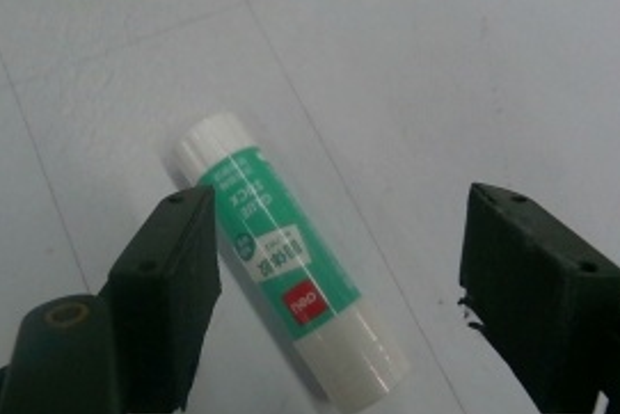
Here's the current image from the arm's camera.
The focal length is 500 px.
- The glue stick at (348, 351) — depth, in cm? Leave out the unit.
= 14
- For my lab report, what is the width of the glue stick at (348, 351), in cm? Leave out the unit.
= 2
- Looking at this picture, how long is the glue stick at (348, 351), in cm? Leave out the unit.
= 10
